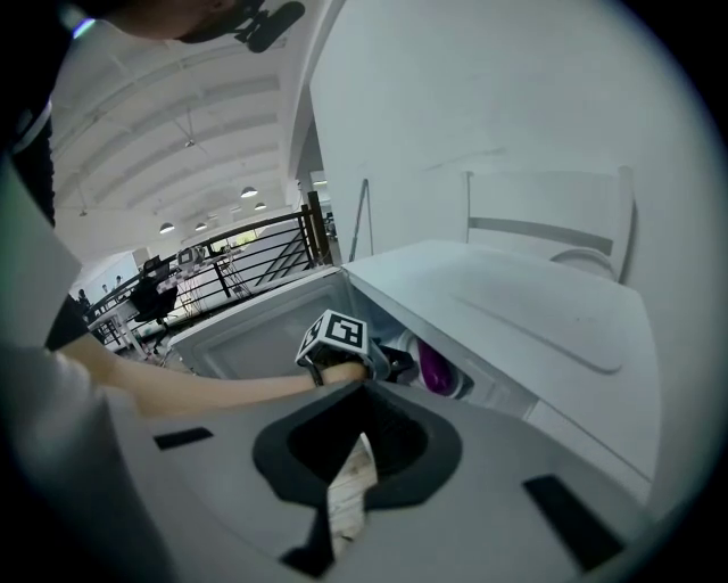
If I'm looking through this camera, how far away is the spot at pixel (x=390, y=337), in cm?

42.3 centimeters

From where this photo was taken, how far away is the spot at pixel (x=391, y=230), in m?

0.725 meters

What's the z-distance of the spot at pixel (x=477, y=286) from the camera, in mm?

184 millimeters

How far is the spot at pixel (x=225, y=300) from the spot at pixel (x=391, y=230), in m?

2.477 meters

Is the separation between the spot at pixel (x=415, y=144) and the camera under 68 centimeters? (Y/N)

Y

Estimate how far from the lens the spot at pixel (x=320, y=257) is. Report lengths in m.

2.647 meters

